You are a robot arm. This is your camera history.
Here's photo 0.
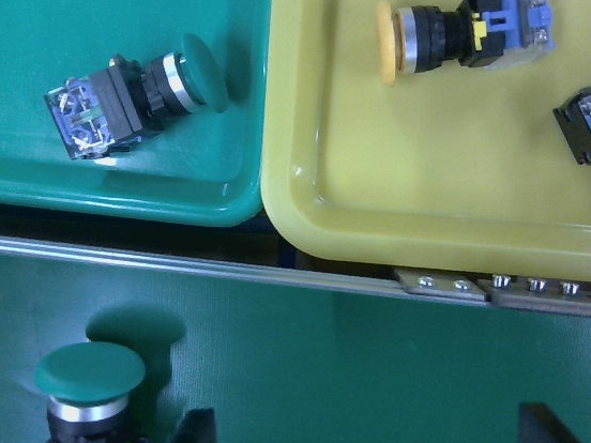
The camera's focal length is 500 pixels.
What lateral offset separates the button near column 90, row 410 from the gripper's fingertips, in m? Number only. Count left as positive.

0.103

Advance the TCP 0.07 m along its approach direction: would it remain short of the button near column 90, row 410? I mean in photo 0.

No

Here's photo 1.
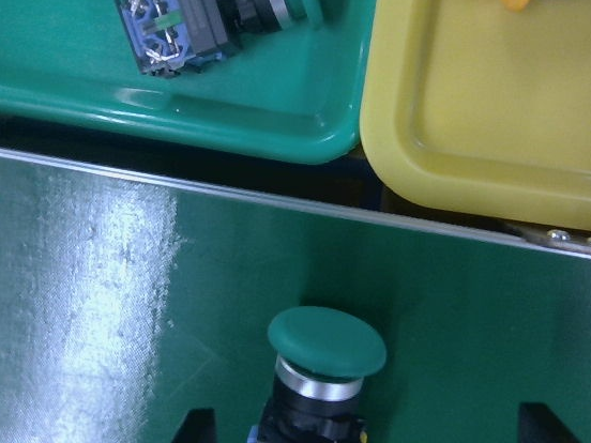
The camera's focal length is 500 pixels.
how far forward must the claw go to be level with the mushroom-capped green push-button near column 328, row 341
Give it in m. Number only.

0.005

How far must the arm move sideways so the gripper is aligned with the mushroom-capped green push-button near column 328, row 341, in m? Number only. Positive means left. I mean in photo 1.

0.011

